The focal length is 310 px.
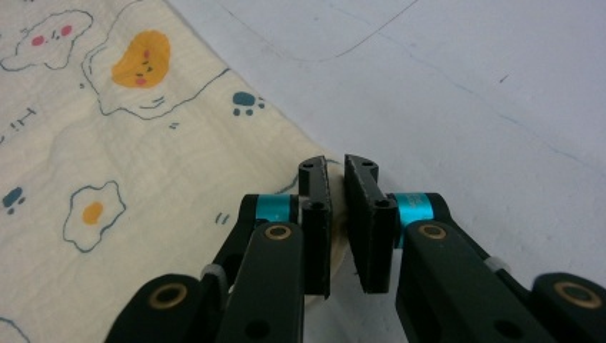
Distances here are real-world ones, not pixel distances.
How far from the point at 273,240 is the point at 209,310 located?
18mm

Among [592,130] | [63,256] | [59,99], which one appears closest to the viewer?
[592,130]

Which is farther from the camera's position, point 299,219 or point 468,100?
point 468,100

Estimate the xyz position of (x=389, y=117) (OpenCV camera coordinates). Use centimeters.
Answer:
(3.4, -2.1, 12.1)

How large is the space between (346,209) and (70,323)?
11.1 centimetres

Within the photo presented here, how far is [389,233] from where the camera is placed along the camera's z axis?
0.07 meters

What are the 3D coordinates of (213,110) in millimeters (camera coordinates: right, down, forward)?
(-41, -28, 142)

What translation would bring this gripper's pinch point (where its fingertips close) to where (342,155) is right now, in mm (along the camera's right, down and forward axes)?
(6, -12, 4)

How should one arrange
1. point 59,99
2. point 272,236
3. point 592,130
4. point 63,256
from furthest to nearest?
point 59,99 → point 63,256 → point 592,130 → point 272,236

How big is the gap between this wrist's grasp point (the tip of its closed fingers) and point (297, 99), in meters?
0.04

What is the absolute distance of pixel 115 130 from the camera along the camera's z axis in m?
0.15

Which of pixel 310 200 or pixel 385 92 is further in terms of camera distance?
pixel 385 92

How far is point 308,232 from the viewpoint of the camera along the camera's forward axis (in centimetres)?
7.5

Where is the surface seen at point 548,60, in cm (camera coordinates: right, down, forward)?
(9.3, -4.2, 11.6)

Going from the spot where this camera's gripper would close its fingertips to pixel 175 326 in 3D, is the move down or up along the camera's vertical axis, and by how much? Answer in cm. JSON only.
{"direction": "down", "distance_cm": 1.8}

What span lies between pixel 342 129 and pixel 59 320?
0.13m

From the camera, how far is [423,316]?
62 mm

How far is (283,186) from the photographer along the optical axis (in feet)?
0.33

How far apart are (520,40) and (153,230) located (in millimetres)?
164

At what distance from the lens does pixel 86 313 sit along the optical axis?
11.5cm

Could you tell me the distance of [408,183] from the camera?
0.358ft

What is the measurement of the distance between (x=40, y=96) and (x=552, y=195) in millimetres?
245

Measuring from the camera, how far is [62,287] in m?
0.12

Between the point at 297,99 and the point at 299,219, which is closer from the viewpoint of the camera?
the point at 299,219

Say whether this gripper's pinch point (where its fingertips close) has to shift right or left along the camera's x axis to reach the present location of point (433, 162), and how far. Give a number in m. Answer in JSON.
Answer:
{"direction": "right", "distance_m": 0.038}

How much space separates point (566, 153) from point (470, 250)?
0.229 feet

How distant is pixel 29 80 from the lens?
183 mm
